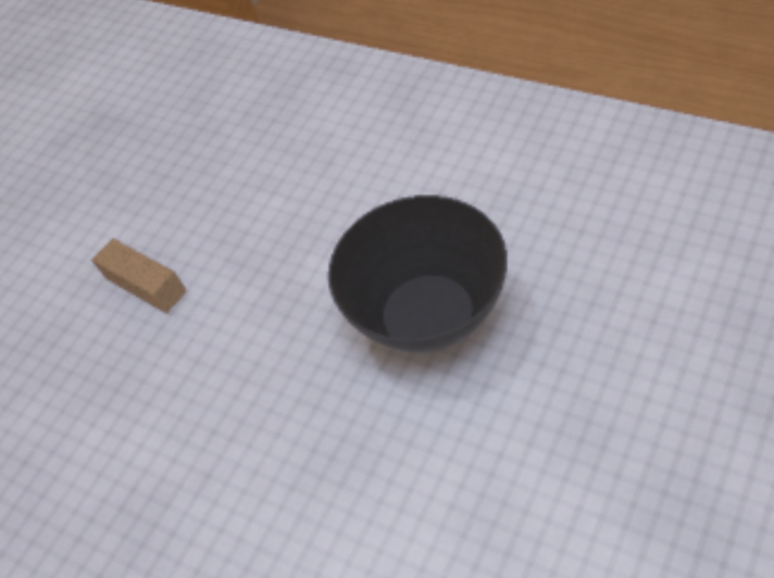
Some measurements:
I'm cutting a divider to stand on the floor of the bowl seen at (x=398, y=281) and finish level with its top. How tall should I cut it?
Approx. 43 mm.
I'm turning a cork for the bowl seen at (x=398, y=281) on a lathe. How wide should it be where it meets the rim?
Approx. 88 mm.
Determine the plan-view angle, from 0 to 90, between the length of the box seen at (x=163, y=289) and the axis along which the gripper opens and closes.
Approx. 36 degrees.
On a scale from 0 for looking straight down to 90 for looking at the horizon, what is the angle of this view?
Approx. 37 degrees.
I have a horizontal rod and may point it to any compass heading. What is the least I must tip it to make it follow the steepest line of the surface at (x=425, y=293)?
Approx. 0 degrees.
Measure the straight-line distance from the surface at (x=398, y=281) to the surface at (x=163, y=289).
Approx. 134 mm.
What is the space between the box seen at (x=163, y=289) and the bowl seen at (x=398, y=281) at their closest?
Approx. 104 mm.
